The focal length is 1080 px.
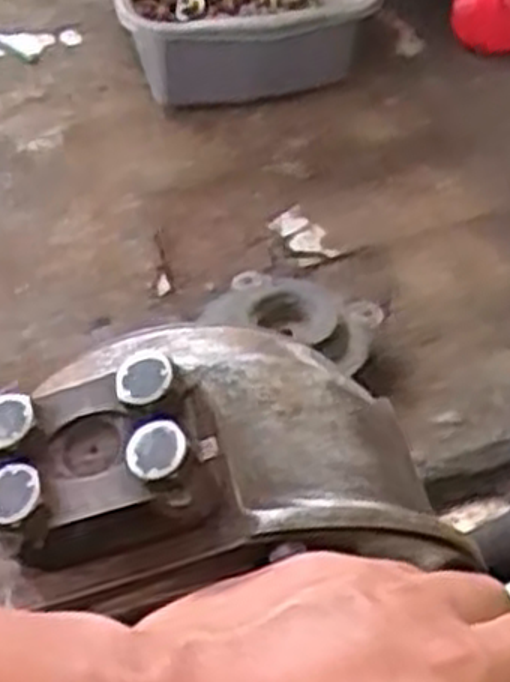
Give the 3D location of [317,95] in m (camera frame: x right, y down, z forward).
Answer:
(0.060, -0.237, 1.025)

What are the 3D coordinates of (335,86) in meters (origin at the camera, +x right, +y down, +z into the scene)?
(0.078, -0.246, 1.025)

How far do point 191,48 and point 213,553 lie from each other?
2.320ft

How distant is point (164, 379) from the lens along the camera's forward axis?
32.6cm

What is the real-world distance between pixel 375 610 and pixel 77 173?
2.389ft

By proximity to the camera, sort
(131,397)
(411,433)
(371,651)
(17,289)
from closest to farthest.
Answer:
(371,651), (131,397), (411,433), (17,289)

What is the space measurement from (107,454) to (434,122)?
2.430 ft

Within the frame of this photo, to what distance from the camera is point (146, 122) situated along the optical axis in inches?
39.68

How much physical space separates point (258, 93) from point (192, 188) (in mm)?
138

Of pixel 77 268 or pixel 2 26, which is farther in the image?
pixel 2 26

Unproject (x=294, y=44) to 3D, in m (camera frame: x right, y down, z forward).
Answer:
(0.037, -0.275, 0.981)

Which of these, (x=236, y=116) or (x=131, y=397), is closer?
(x=131, y=397)

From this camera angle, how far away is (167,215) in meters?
0.926

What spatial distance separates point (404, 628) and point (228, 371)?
118mm

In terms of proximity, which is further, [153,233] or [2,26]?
[2,26]

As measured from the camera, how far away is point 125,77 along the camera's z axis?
1040 mm

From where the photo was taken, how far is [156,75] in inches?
38.62

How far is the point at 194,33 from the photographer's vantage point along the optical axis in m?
0.949

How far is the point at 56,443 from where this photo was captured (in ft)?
1.107

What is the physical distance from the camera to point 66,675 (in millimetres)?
262

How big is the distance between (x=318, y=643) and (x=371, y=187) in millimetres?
707

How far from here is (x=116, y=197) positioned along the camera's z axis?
94.6 cm

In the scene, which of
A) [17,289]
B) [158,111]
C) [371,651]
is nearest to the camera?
[371,651]
